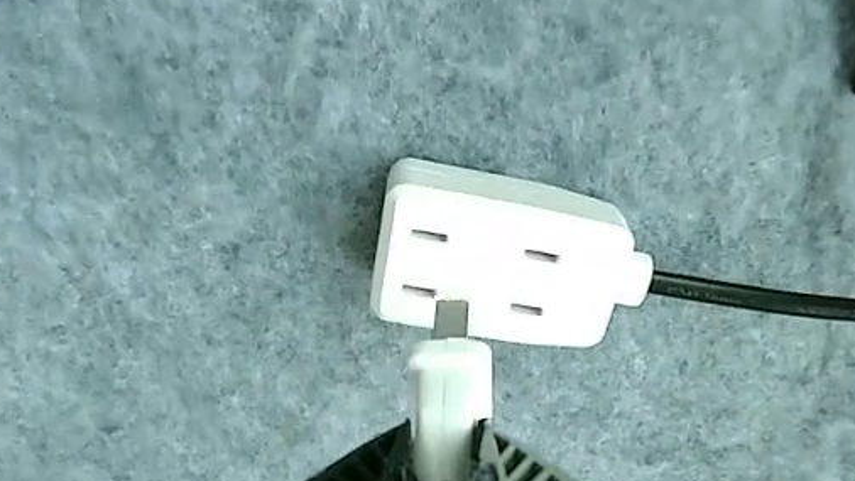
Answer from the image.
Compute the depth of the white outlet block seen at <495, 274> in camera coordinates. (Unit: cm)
14.9cm

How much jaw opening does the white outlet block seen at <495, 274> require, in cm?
3.2cm

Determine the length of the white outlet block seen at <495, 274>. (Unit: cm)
5.7cm

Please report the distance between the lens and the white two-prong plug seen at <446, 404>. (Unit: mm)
129mm

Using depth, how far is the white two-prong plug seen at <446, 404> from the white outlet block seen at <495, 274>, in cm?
3.2cm

